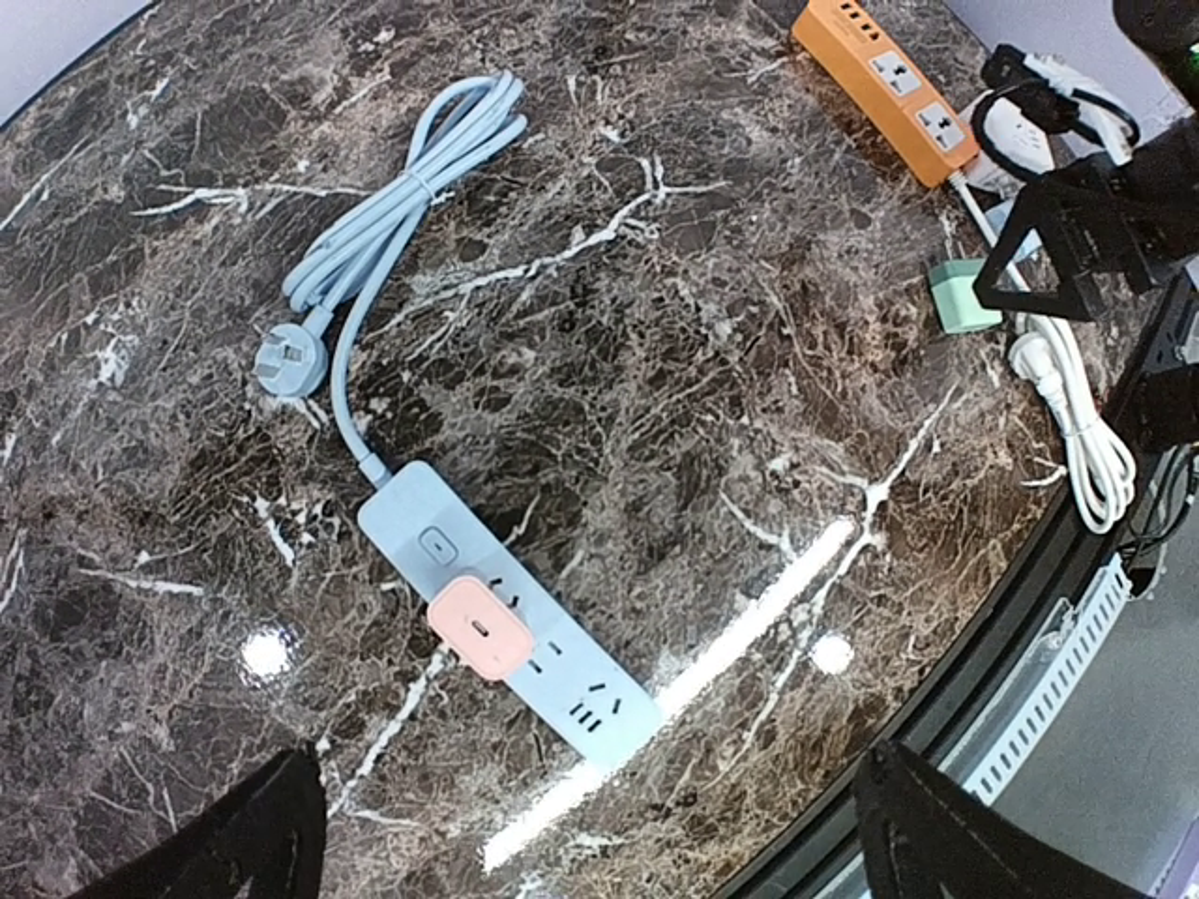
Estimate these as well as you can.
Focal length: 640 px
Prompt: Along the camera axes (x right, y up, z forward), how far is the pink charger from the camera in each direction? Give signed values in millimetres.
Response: [-43, -66, 245]

